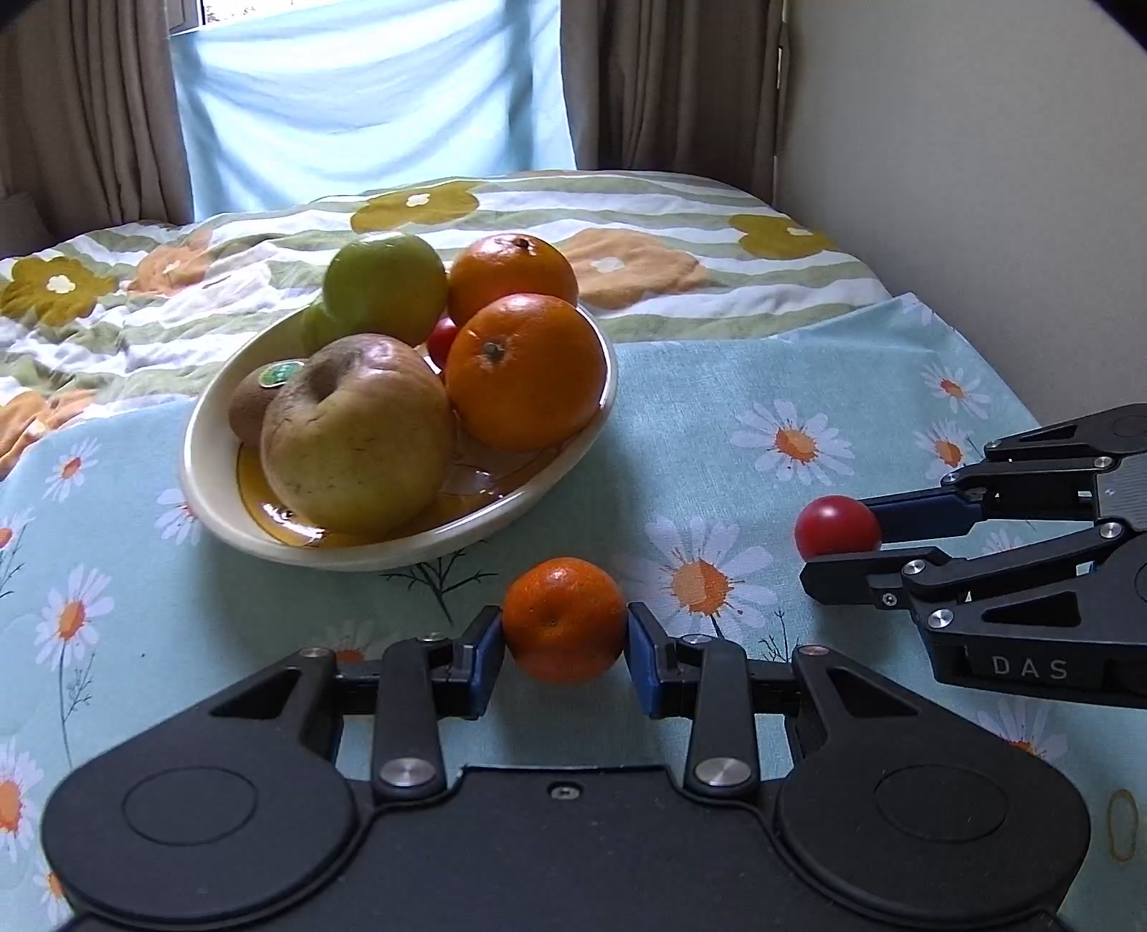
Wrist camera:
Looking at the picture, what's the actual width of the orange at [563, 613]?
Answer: 1.3 inches
